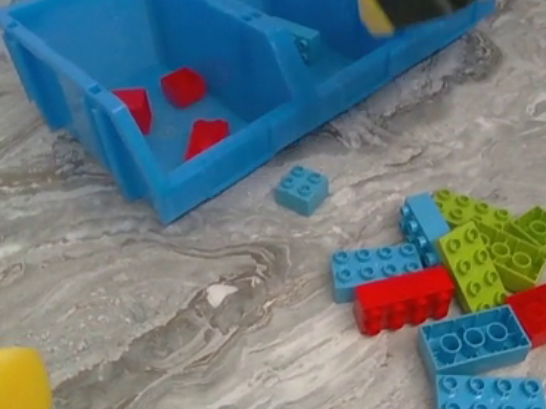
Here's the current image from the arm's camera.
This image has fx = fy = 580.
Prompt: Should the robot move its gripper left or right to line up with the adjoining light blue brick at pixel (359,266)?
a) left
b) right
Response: b)

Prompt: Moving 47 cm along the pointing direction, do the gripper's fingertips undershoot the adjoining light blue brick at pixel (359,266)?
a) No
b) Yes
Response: a)

